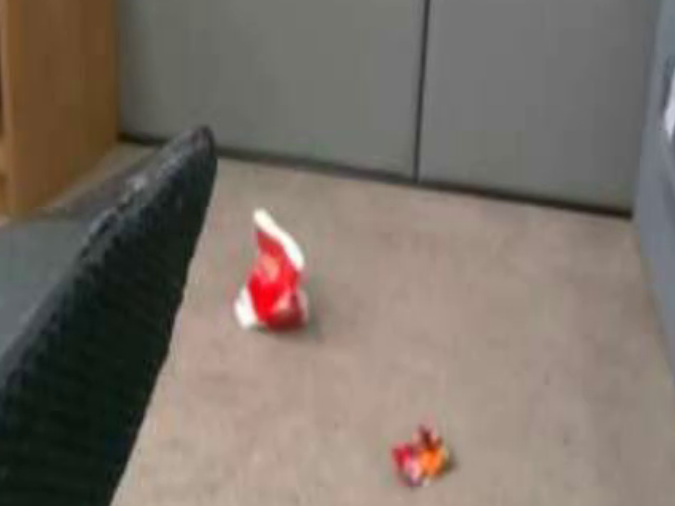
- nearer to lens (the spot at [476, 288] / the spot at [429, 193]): the spot at [476, 288]
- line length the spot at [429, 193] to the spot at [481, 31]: 24 centimeters
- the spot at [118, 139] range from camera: 148 centimeters
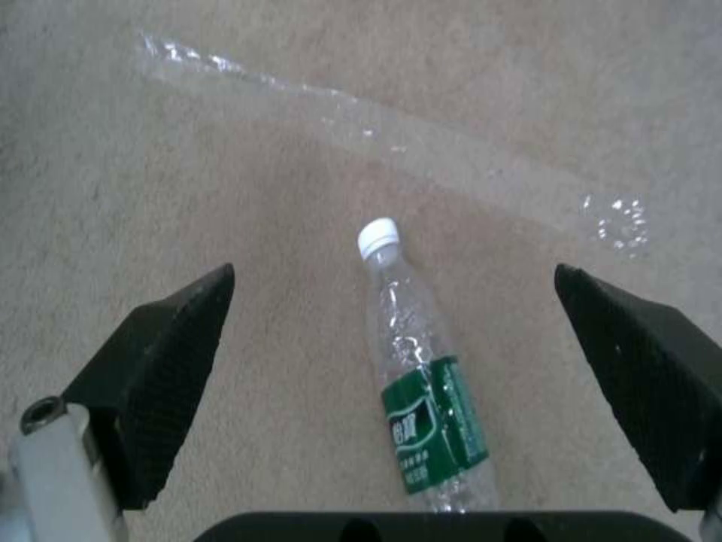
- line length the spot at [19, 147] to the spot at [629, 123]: 55 centimeters
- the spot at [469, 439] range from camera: 23 centimeters
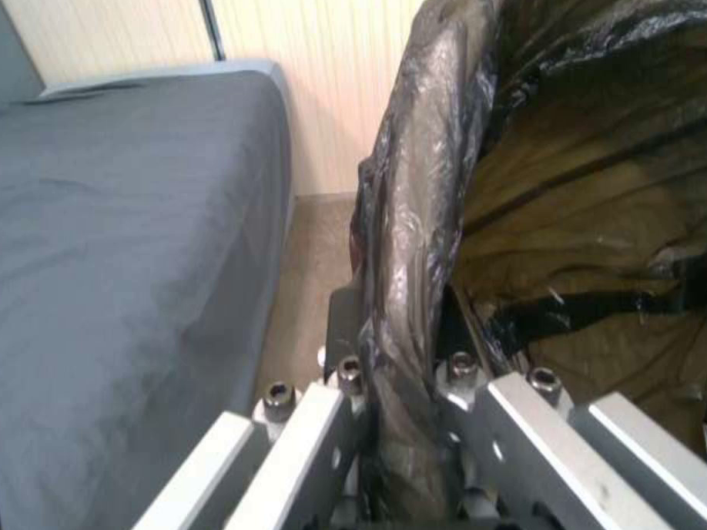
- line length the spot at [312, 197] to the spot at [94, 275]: 63 centimeters
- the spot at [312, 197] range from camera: 98 centimeters
